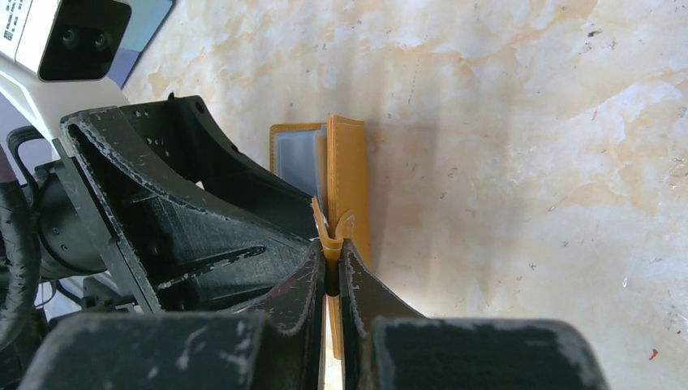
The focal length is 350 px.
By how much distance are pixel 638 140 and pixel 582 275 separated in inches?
2.39

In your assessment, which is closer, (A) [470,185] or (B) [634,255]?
(B) [634,255]

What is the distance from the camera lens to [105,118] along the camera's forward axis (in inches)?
5.50

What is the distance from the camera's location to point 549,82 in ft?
0.515

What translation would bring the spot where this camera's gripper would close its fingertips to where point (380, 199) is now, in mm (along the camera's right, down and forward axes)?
(26, -19, 63)

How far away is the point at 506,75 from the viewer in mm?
167

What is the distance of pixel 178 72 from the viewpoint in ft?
1.065

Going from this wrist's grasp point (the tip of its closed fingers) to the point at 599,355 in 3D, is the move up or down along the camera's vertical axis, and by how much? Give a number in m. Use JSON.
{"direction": "down", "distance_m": 0.050}

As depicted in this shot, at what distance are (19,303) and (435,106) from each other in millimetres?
246

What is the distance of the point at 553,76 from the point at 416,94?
6.6 centimetres

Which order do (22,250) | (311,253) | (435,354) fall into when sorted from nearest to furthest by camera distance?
(435,354) < (311,253) < (22,250)

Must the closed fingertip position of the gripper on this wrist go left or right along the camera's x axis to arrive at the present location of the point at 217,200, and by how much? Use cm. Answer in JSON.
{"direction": "left", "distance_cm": 5.2}

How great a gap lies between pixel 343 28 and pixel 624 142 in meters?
0.161

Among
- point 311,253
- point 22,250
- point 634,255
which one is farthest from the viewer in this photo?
point 22,250

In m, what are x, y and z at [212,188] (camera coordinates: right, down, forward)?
(-0.077, -0.005, 0.205)

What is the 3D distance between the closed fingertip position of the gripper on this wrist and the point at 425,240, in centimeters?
6.9

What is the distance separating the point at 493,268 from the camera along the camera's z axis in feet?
0.582

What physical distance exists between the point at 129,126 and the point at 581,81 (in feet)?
0.638

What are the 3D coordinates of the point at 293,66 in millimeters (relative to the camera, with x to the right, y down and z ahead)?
(-35, -91, 244)

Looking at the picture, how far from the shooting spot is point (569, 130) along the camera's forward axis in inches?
6.06

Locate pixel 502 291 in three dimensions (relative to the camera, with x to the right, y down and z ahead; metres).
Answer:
(0.080, 0.047, 0.175)

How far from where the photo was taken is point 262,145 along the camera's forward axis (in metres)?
0.267

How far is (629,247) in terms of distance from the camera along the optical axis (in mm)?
145

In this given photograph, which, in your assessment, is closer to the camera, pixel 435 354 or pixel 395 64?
pixel 435 354

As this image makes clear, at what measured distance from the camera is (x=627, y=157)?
5.63 inches

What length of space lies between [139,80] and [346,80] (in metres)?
0.271

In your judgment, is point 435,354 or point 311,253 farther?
point 311,253
